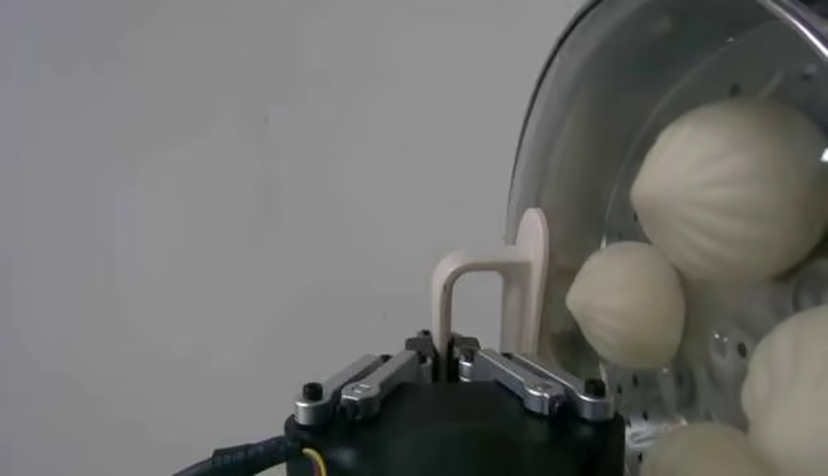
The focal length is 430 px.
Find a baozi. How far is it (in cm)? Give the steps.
Location: (625, 298)
Edges: (600, 251), (664, 364)
Size in the image = √((664 − 600)² + (364 − 251)²) = 130 px
Real size ≈ 7.1 cm
Depth = focal length × real size / size in the image = 430 × 7.1 / 130 = 23.5 cm
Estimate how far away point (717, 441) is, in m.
0.178
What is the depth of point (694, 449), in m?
0.180
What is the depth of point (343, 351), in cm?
51.7
